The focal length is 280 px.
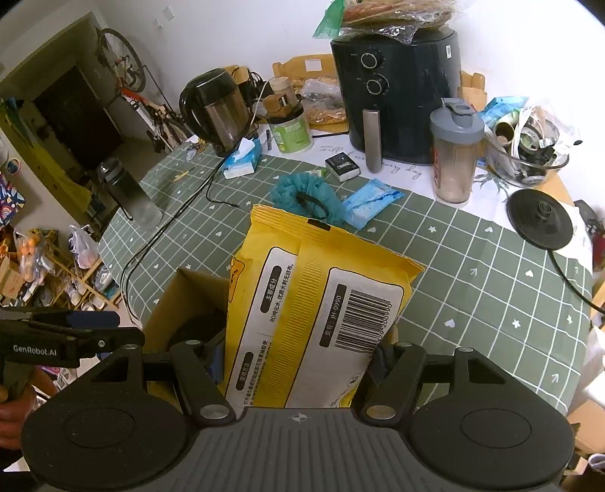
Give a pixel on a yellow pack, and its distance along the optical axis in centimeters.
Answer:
(321, 302), 10.6 centimeters

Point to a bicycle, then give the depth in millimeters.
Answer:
(121, 64), 1433 millimeters

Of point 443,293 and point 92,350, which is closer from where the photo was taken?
point 92,350

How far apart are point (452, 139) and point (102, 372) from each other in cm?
45.4

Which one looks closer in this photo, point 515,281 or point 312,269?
point 312,269

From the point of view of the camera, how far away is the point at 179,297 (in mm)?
328

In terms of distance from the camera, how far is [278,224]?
0.350 ft

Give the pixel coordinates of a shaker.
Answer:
(453, 151)

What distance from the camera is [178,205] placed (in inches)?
28.63

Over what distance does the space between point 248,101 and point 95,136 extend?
4141mm

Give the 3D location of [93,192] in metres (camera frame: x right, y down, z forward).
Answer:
(-2.455, -0.841, 2.663)

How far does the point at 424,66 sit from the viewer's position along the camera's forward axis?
36.7 cm

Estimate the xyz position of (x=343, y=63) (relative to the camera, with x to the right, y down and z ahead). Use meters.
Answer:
(0.086, -0.388, 0.448)

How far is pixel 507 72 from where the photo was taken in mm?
450

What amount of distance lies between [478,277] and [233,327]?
0.401 meters

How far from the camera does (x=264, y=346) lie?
4.24 inches

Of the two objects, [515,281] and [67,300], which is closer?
[515,281]

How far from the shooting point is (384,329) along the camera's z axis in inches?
4.22

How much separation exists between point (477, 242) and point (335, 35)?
1.297 feet

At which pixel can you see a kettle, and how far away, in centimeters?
(215, 110), 69.0 centimeters

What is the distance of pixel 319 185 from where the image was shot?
45.3 cm
